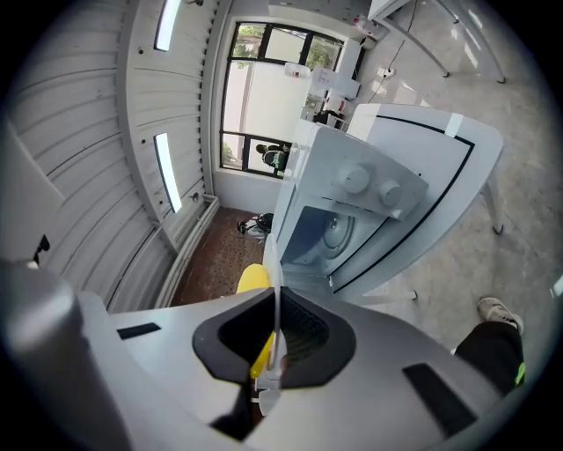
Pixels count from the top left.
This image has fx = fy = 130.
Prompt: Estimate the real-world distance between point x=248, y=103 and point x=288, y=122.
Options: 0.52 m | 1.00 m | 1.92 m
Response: 1.00 m

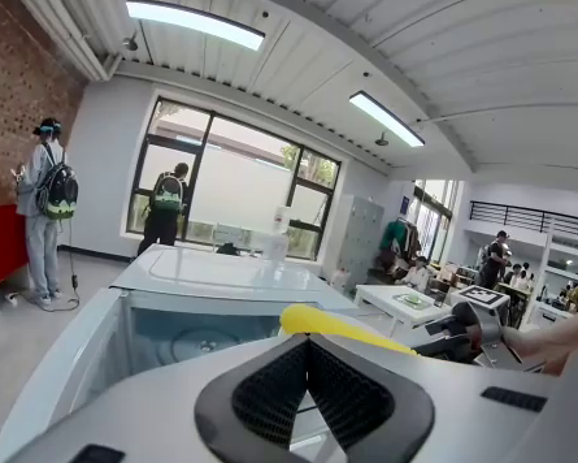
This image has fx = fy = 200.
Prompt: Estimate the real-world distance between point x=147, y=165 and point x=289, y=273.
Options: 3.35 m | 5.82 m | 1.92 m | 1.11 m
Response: 3.35 m

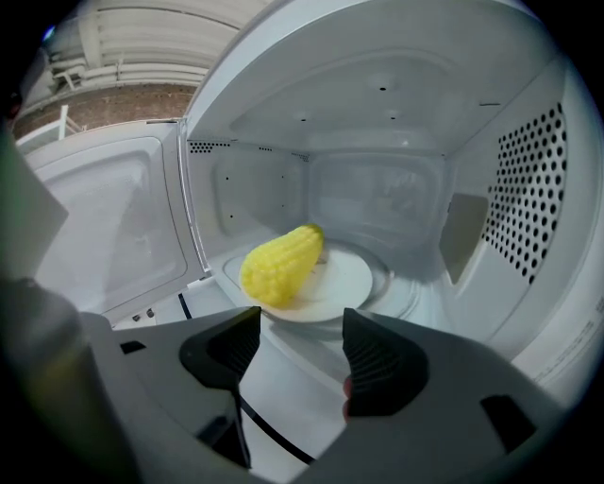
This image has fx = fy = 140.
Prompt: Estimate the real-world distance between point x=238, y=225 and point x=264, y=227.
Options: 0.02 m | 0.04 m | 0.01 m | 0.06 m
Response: 0.06 m

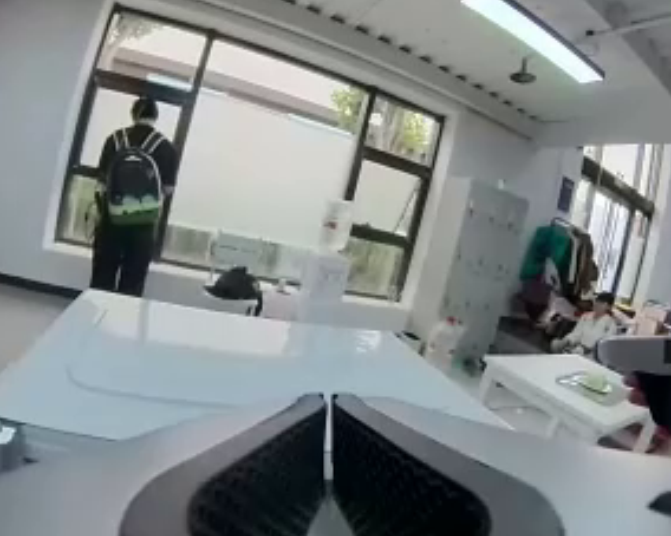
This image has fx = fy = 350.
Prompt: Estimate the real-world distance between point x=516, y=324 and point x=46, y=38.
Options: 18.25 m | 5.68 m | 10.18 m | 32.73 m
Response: 5.68 m

